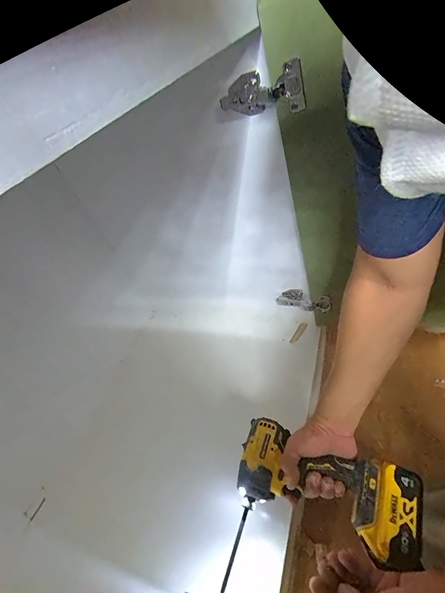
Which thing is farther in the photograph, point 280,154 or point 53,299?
point 53,299

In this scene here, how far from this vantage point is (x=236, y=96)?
0.46 metres

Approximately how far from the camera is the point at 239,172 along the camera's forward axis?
553mm

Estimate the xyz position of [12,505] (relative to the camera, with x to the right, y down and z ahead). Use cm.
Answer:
(-43.3, 43.0, 62.6)

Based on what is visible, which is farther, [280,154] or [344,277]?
[344,277]

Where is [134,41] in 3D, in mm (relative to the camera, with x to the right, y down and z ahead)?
(-56, -162, 193)

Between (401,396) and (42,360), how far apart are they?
0.82 m

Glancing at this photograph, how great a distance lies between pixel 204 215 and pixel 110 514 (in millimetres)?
677

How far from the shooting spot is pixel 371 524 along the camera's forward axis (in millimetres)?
391

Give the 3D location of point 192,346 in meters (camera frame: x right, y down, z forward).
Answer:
(-0.081, 0.134, 0.820)

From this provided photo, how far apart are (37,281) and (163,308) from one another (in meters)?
0.40

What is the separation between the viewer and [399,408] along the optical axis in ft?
2.09

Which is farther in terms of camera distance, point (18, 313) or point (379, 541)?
point (18, 313)

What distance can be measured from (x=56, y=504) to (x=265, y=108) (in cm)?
86.3

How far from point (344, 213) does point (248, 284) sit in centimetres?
31.3

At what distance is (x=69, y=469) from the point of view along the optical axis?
65.7 centimetres

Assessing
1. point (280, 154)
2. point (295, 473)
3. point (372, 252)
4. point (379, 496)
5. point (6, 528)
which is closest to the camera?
point (372, 252)

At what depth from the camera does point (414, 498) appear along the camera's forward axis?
0.39 metres

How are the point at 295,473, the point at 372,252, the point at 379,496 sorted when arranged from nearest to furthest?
the point at 372,252, the point at 379,496, the point at 295,473

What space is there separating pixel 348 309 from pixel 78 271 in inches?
21.54

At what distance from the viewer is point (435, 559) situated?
16.57 inches

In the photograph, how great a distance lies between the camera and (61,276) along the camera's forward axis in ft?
2.06

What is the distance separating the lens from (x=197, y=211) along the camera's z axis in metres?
0.63
